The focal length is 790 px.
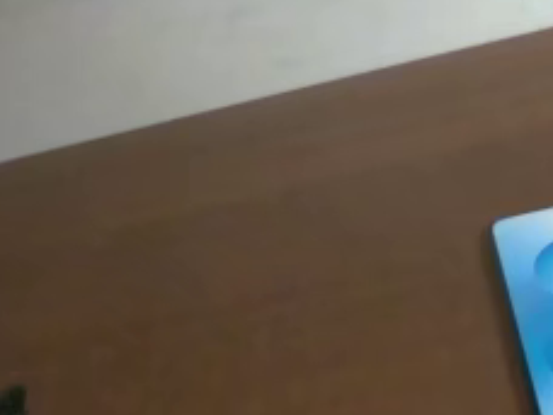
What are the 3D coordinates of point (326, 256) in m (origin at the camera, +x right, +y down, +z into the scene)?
(0.028, 0.026, 0.434)

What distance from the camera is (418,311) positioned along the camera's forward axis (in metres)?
0.372

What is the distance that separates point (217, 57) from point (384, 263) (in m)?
0.278

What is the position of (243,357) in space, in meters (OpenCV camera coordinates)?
(-0.014, 0.071, 0.386)

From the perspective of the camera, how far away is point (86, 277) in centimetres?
49.4

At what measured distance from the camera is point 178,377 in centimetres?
38.9

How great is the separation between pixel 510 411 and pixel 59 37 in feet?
1.505

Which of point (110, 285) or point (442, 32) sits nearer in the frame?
point (110, 285)

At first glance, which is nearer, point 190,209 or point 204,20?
point 190,209

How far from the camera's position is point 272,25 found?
60.8 cm

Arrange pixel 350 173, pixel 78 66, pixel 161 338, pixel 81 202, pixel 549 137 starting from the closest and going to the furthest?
pixel 161 338, pixel 549 137, pixel 350 173, pixel 81 202, pixel 78 66

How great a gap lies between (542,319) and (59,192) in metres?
0.387

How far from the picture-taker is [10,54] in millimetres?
634

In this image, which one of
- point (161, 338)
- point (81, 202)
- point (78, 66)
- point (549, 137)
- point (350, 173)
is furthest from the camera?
point (78, 66)

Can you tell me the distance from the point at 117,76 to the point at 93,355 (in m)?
0.279

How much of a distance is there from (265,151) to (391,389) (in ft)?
0.852

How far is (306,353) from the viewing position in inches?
14.72

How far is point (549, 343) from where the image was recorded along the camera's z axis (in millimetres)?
319

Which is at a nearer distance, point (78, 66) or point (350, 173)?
point (350, 173)

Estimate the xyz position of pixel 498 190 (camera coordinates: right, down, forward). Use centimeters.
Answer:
(12.6, -0.9, 43.3)

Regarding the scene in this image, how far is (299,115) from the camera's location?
59.1 centimetres

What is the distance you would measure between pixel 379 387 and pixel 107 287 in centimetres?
19.6

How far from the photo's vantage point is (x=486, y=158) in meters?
0.465
